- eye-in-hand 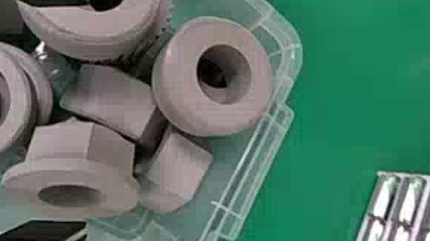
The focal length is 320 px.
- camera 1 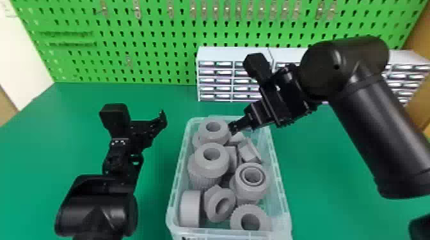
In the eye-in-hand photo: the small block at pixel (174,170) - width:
5 cm
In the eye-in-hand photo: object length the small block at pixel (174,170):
8 cm
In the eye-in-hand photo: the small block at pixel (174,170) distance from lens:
30 cm
